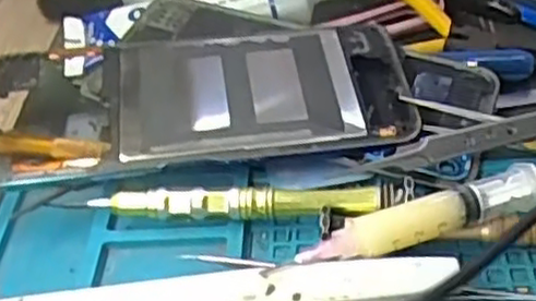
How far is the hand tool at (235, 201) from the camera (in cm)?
26.2
